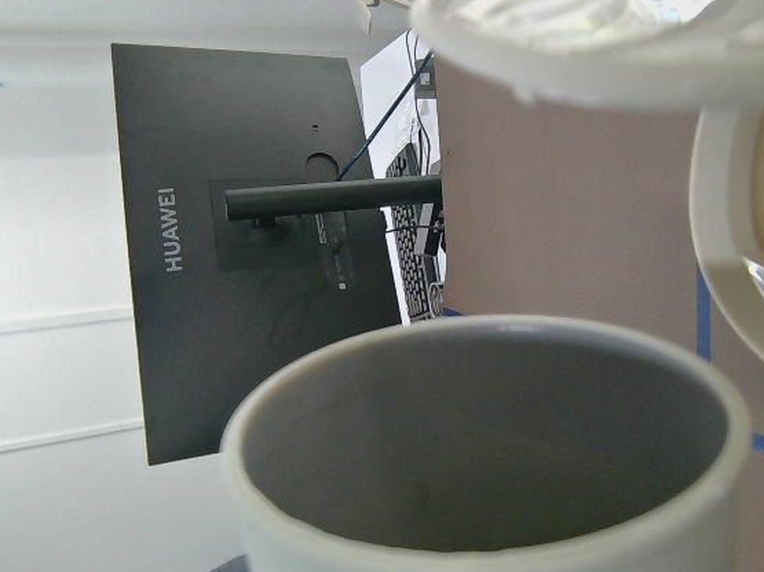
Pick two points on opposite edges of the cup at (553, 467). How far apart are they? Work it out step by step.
Physical span ≈ 10.0 cm
Edge pixels: (223, 467), (741, 467)
Span in the image = 741 − 223 = 518 px
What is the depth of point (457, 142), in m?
0.681
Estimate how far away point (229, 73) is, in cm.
85.3
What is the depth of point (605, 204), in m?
0.454
